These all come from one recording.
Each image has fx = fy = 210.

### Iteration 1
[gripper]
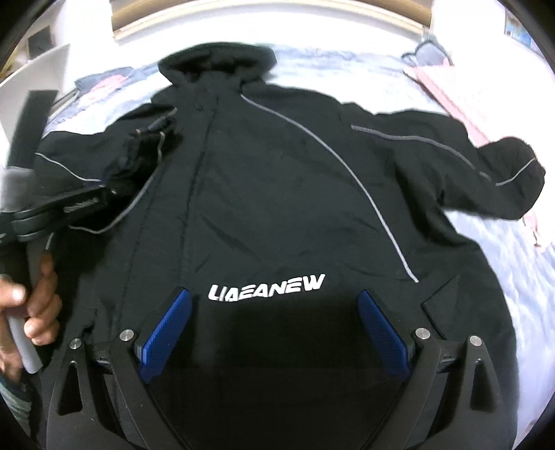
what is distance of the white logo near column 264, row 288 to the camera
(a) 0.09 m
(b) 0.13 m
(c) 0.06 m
(b) 0.13 m

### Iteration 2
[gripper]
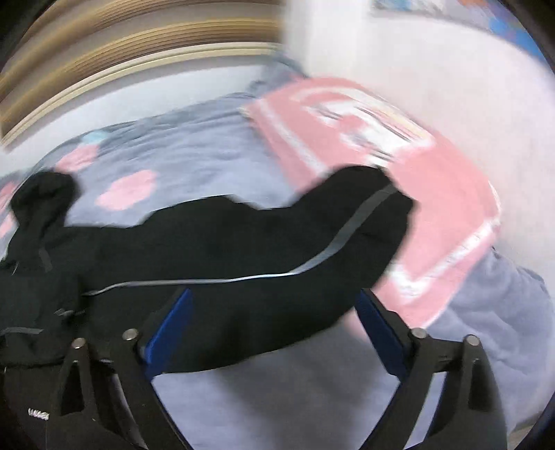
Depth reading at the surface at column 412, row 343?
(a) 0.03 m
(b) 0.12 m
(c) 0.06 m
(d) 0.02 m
(c) 0.06 m
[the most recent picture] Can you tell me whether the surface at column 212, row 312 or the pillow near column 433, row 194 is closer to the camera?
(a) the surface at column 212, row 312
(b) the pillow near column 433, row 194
(a) the surface at column 212, row 312
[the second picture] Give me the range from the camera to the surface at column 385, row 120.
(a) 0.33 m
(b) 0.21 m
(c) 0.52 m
(a) 0.33 m

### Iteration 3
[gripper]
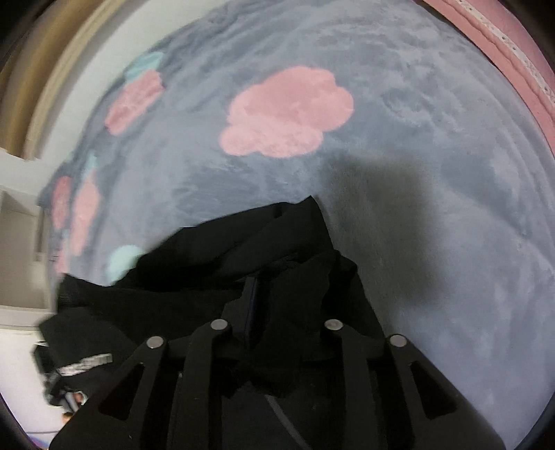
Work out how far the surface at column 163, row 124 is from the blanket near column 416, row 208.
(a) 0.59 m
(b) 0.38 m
(b) 0.38 m
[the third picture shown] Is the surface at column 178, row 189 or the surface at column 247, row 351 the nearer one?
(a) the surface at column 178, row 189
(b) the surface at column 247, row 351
(b) the surface at column 247, row 351
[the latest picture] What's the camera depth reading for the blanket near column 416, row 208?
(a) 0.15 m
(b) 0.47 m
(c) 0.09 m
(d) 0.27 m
(a) 0.15 m
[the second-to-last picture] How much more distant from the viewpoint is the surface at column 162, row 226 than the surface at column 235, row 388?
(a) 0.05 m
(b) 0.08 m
(b) 0.08 m
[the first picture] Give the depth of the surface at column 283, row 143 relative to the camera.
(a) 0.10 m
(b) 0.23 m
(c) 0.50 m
(b) 0.23 m
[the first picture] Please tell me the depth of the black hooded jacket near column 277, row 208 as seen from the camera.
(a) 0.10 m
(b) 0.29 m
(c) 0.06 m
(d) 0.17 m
(d) 0.17 m
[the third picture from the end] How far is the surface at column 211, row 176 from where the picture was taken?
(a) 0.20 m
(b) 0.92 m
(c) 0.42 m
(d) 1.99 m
(a) 0.20 m
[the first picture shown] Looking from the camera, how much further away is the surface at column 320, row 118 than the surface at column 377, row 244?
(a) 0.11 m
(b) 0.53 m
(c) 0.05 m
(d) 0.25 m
(a) 0.11 m
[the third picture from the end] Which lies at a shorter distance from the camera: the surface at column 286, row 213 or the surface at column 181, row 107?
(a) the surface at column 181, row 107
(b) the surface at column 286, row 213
(b) the surface at column 286, row 213
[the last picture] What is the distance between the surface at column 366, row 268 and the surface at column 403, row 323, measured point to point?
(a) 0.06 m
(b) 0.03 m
(a) 0.06 m
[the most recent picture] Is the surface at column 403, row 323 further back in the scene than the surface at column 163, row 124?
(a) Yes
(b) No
(b) No
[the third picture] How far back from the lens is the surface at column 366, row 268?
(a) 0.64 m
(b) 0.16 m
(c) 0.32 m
(b) 0.16 m
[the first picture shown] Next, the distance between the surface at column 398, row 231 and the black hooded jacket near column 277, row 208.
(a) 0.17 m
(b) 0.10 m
(b) 0.10 m
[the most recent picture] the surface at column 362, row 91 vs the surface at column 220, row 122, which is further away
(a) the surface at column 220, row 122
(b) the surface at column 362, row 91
(a) the surface at column 220, row 122
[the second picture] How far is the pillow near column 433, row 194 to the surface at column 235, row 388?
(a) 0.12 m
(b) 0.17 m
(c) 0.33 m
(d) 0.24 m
(c) 0.33 m
